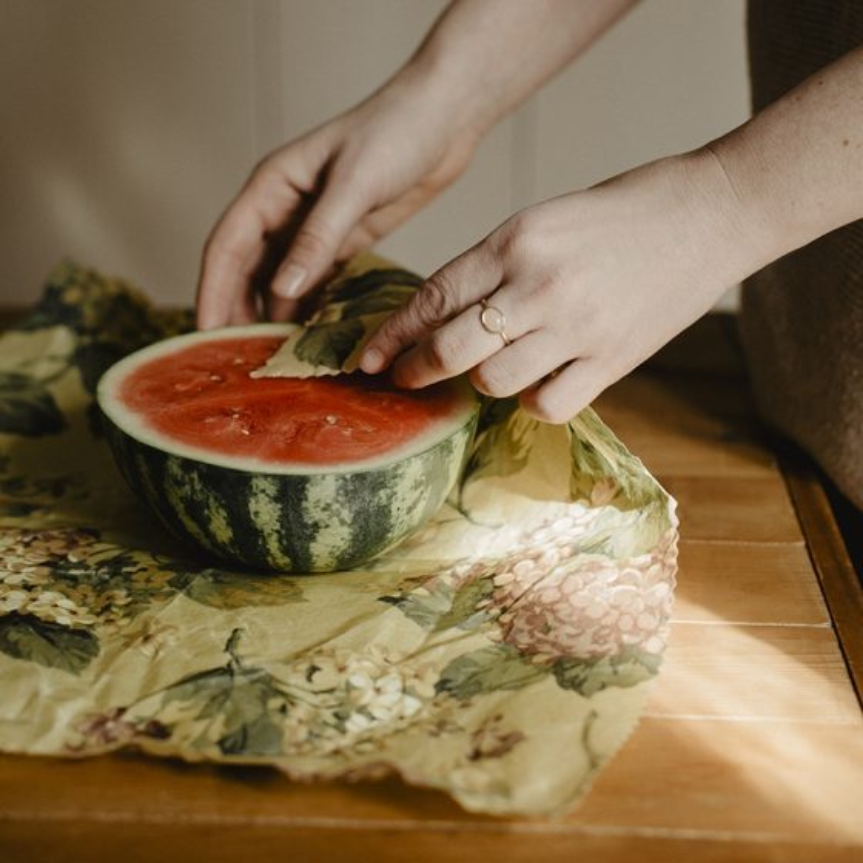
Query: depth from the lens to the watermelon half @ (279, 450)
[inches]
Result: 29 in
